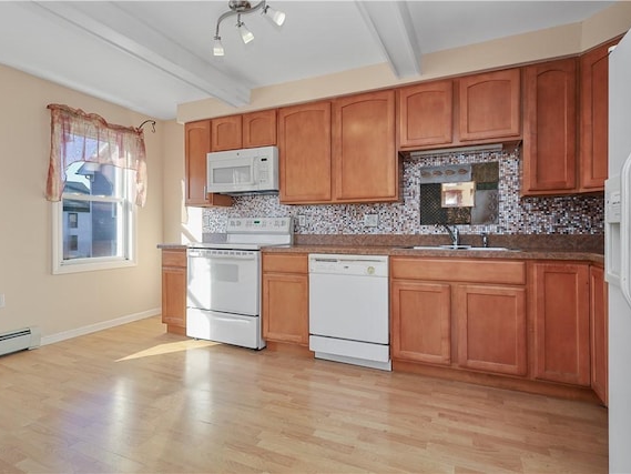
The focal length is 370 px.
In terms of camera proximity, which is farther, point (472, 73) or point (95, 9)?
point (472, 73)

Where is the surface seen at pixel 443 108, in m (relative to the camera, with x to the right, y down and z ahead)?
(0.96, -0.97, 2.81)

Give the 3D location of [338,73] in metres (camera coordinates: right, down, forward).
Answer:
(0.20, -1.38, 3.14)

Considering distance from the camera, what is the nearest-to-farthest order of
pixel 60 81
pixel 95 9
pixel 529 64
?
1. pixel 95 9
2. pixel 529 64
3. pixel 60 81

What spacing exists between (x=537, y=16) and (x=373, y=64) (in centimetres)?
113

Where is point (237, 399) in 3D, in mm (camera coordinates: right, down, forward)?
(-475, 989, 2246)

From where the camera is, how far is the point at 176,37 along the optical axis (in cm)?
256

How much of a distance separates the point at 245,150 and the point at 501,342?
8.69 feet

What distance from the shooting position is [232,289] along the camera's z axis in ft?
10.6

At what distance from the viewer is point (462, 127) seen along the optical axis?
2.74 metres

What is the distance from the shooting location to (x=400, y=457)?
1.69 m

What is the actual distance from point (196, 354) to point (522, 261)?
2537 millimetres

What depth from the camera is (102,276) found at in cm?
383

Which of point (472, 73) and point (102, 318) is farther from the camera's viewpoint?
point (102, 318)

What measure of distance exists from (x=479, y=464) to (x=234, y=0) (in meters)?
2.65

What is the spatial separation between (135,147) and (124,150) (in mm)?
173

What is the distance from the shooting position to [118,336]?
3533 mm

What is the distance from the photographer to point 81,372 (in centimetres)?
265

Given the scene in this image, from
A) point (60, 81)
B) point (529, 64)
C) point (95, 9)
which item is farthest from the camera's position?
point (60, 81)

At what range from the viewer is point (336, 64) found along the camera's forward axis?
9.92 ft

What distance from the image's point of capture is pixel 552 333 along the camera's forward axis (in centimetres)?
230

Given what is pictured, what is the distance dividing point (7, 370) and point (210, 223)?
2.18 m

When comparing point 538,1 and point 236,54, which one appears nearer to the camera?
point 538,1
